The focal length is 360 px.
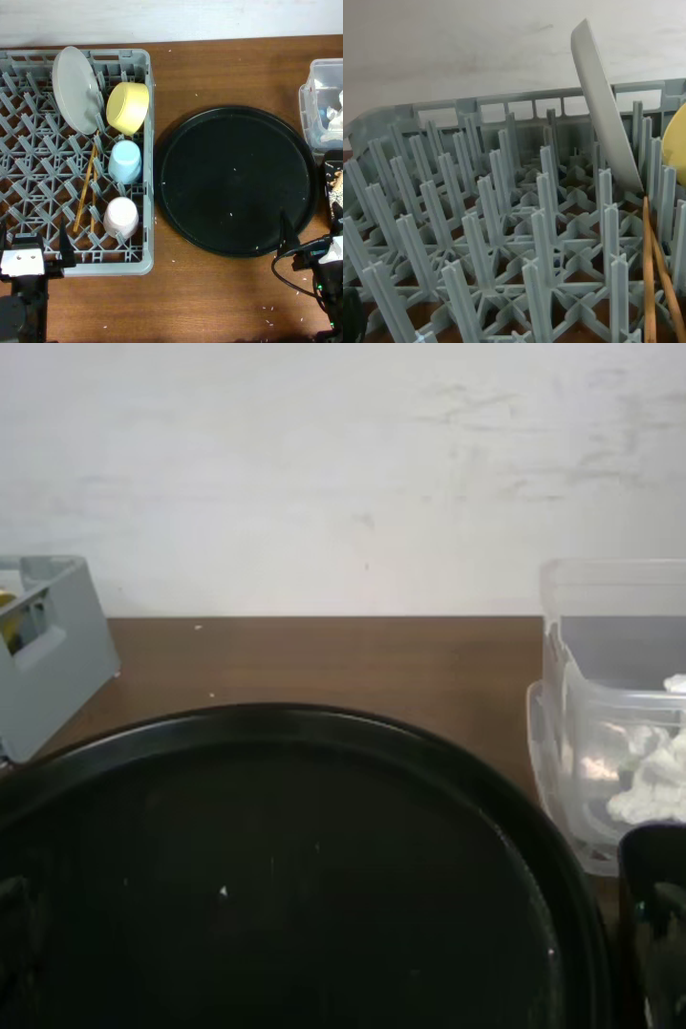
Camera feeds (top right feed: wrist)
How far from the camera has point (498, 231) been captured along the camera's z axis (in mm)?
350

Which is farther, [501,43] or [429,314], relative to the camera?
[501,43]

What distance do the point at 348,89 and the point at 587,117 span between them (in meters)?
0.418

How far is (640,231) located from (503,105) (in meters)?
0.263

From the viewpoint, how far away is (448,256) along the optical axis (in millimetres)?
356

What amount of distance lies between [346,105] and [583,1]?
0.437 meters

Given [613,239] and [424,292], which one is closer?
[613,239]

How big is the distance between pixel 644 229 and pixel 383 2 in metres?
0.505

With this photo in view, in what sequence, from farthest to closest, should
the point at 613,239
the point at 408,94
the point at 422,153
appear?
the point at 408,94 > the point at 422,153 > the point at 613,239

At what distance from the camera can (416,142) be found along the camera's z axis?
50.4 cm

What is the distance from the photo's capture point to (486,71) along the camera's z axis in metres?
0.593

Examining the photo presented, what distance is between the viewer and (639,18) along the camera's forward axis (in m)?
0.524

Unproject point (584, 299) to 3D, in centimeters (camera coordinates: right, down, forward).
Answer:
(5.6, 10.1, 27.7)

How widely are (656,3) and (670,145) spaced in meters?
0.264

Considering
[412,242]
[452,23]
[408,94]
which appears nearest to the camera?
[412,242]

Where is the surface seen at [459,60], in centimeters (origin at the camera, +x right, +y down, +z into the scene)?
(-8.7, -17.9, 59.0)

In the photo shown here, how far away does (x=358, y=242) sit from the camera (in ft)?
1.015

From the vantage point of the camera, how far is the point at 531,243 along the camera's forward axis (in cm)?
34.9

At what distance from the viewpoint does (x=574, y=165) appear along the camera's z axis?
1.579ft

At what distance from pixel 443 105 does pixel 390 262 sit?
24.4 centimetres

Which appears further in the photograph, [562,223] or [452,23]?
[452,23]

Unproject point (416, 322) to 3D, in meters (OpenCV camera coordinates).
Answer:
(-0.081, 0.126, 0.303)

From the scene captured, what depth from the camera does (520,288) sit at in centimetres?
30.2
